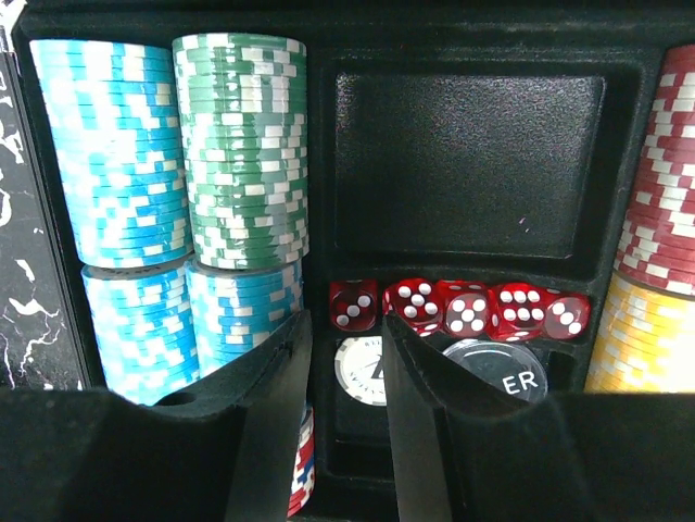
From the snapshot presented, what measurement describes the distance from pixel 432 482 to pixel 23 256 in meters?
0.211

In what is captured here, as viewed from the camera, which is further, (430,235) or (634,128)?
(430,235)

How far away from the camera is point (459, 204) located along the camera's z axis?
15.9cm

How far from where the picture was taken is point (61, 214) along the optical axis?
0.151 metres

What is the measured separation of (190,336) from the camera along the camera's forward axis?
0.523 ft

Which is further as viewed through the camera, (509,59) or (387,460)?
(387,460)

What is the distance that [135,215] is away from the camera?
0.135 meters

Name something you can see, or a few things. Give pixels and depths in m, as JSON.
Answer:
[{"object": "card tray", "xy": [467, 163], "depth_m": 0.154}]

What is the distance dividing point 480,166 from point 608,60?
4.8cm

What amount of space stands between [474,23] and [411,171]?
5.5cm

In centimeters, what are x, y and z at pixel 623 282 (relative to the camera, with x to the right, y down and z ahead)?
(9.1, 0.6, 13.9)

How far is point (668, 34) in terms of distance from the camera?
11.1cm

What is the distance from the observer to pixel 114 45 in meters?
0.118

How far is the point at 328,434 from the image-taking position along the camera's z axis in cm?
18.7

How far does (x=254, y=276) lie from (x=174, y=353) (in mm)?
49

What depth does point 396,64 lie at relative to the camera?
14.3cm

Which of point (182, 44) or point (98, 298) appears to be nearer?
point (182, 44)

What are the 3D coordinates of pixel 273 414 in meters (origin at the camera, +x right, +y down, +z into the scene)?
(-0.017, 0.033, 0.094)
